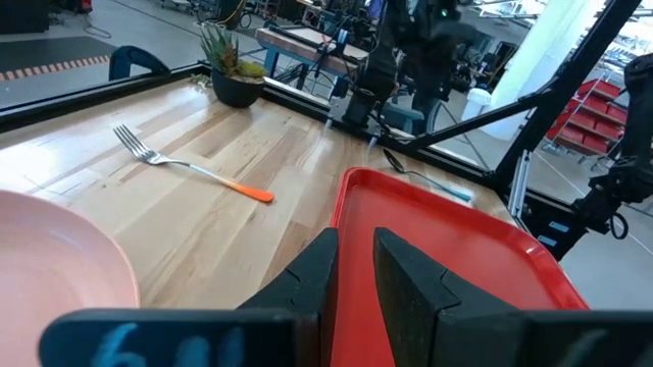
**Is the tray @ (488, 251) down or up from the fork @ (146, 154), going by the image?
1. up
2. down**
2

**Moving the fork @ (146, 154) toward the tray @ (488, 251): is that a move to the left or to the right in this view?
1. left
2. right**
2

